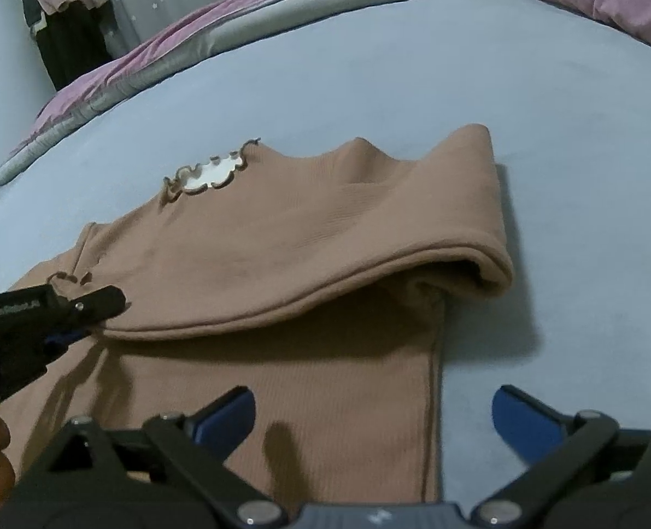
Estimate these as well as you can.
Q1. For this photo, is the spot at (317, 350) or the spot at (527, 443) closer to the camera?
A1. Looks like the spot at (527, 443).

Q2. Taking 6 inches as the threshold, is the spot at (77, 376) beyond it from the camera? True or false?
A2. True.

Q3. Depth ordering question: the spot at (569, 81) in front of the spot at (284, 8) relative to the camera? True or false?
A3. True.

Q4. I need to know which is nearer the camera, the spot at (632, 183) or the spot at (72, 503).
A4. The spot at (72, 503) sits closer.

